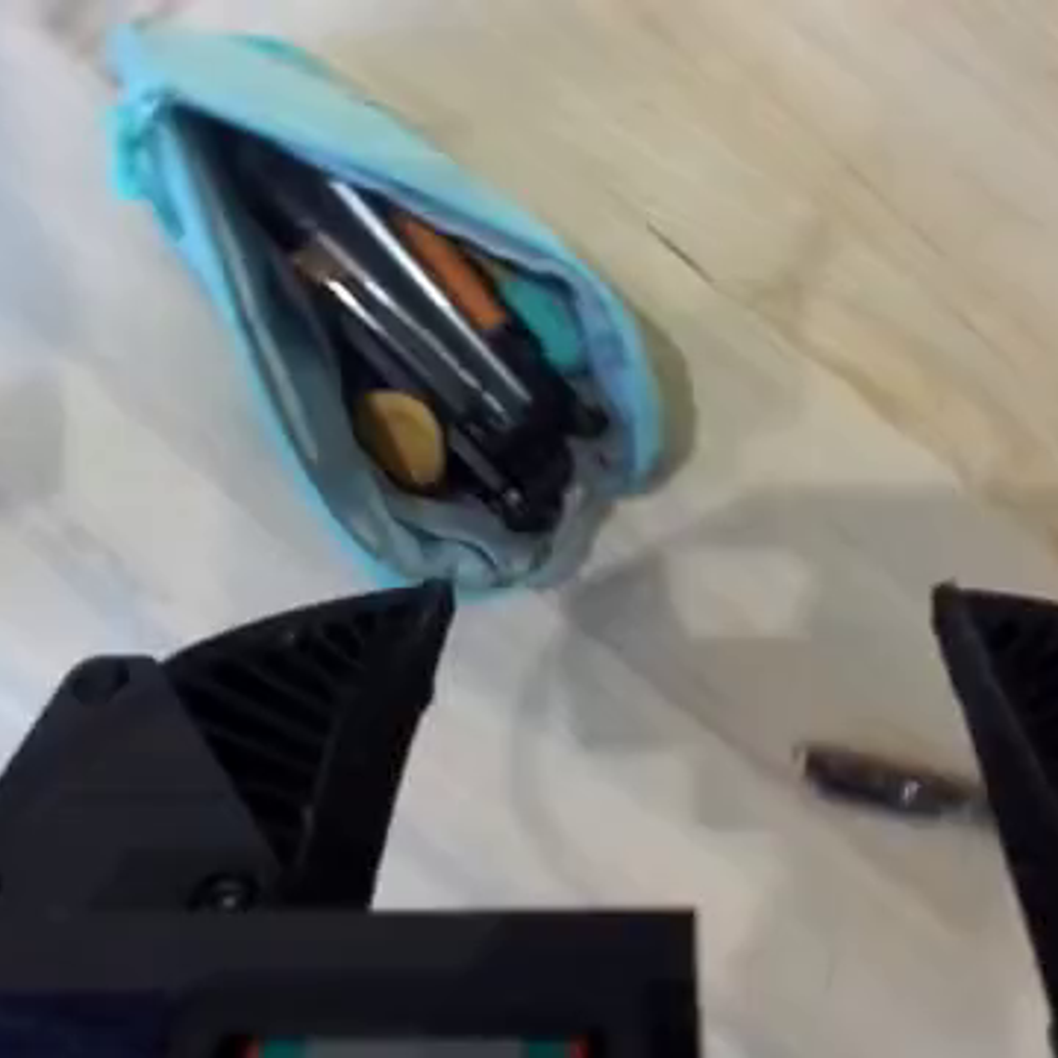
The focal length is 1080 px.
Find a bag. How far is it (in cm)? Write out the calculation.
Location: (204, 77)
Edges: (244, 363), (506, 200)
Span in pixels = sqrt((506 - 244)^2 + (363 - 200)^2) = 309 px
True span: about 10.0 cm
Distance from the camera = focal length * true span / span in pixels = 1080 * 10.0 / 309 = 35.0 cm
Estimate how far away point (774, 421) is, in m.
0.422
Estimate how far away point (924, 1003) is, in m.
0.425
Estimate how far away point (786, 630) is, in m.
0.423
